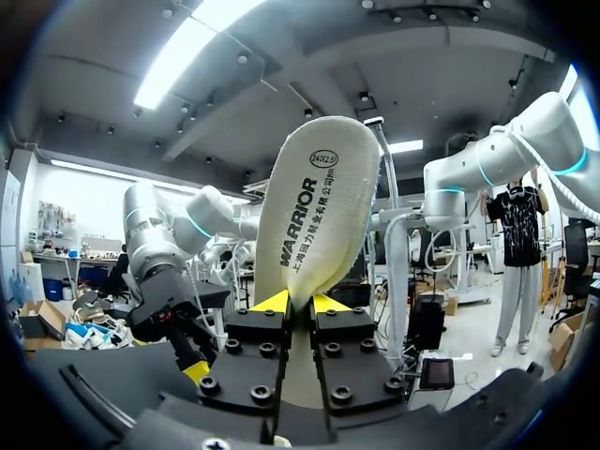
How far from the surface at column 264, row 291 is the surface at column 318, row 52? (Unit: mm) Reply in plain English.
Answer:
From the surface at column 318, row 52 to the surface at column 264, row 291 it is 2623 mm.
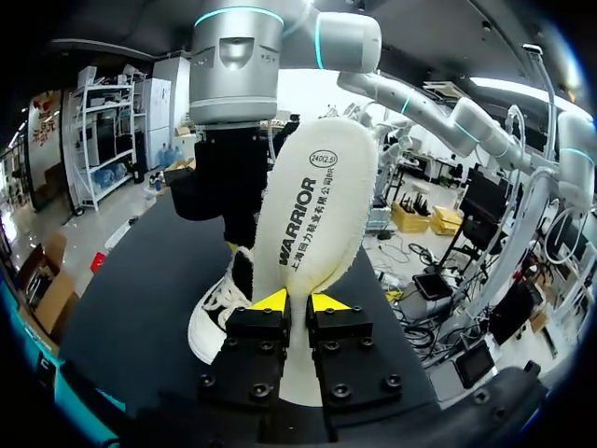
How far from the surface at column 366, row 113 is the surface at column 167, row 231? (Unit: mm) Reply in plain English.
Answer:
From the surface at column 167, row 231 to the surface at column 366, row 113 it is 1476 mm.
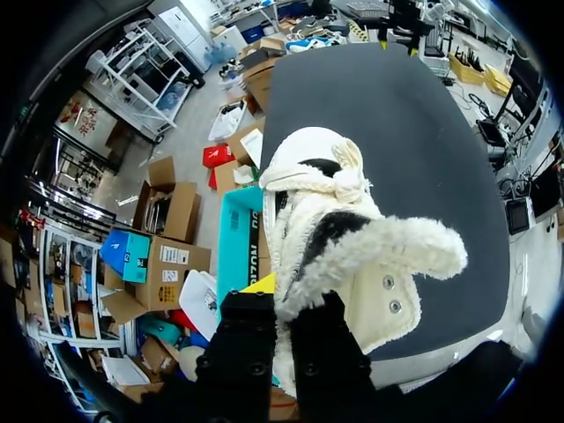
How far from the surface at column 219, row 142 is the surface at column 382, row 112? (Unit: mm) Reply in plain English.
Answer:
From the surface at column 382, row 112 to the surface at column 219, row 142 it is 1355 mm.
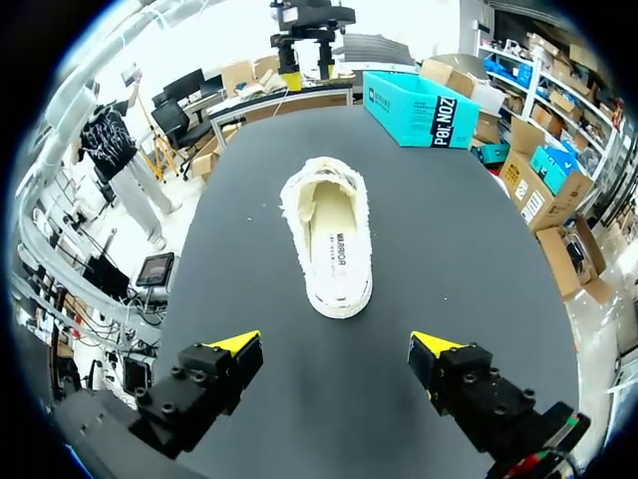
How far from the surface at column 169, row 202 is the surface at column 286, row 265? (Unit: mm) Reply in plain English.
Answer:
From the surface at column 286, row 265 to the surface at column 169, row 202 it is 2177 mm.
